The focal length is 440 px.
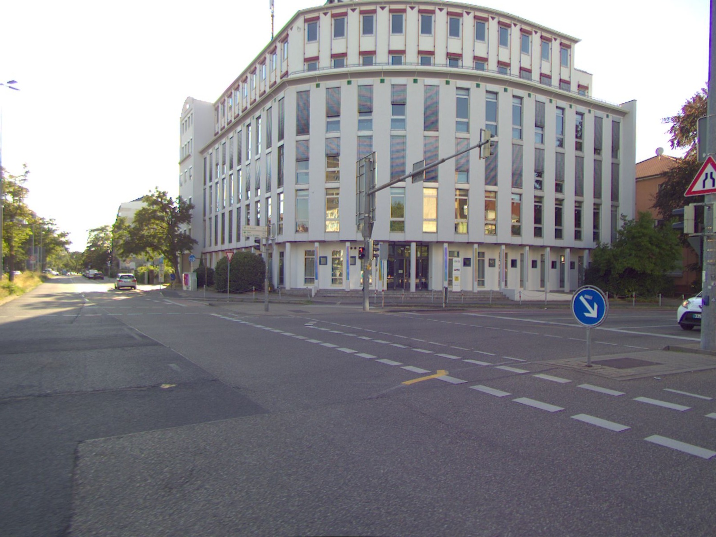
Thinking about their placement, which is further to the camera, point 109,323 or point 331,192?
point 331,192

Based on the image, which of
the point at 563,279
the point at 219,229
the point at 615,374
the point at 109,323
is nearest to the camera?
the point at 615,374

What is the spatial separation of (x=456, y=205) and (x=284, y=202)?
16.4 metres

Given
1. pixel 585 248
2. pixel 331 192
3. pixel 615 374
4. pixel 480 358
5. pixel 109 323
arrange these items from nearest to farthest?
pixel 615 374, pixel 480 358, pixel 109 323, pixel 331 192, pixel 585 248

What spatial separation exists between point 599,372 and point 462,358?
6.90 feet

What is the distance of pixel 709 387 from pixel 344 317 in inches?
411

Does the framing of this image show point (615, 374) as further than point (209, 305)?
No

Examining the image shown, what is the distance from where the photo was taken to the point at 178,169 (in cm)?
5785

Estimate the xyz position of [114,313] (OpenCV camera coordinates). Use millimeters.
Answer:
(-8291, 1490, 14686)

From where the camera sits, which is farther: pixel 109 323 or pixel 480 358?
pixel 109 323

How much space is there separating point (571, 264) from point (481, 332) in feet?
106

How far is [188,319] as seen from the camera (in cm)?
1345

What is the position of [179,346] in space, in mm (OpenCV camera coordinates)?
(-3460, 1448, 8375)

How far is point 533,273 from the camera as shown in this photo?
37638 mm

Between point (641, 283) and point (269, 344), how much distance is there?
115ft

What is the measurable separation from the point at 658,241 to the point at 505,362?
31908mm

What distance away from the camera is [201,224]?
53.0 m

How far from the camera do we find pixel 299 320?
13732mm

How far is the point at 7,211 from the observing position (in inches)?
1359

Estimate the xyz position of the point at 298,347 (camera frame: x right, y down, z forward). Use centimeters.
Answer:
(-120, 150, 871)

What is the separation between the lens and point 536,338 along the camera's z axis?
10.9 metres

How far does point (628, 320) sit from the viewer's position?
16.3 m

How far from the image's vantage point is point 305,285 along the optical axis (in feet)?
93.8
